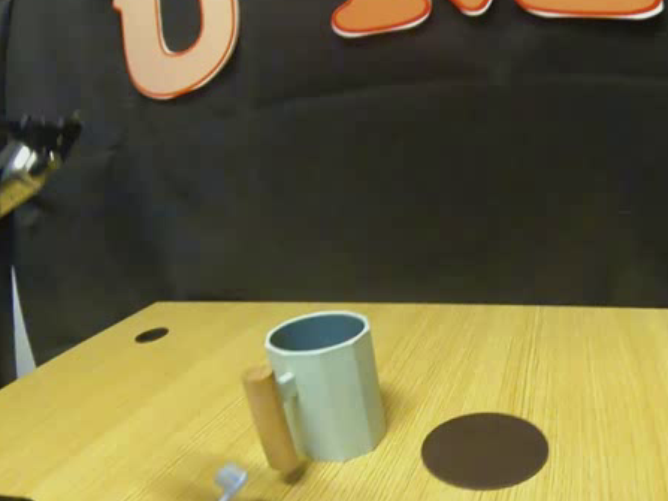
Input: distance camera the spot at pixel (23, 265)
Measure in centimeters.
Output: 81.1 centimeters
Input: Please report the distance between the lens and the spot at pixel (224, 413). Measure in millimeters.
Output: 435 millimeters
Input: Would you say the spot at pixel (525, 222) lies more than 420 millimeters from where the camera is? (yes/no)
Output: Yes
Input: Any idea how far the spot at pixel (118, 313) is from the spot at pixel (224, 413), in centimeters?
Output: 50.4 centimeters
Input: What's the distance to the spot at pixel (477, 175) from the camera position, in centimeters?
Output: 55.6 centimeters
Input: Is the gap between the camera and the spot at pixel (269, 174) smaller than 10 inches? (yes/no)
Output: No
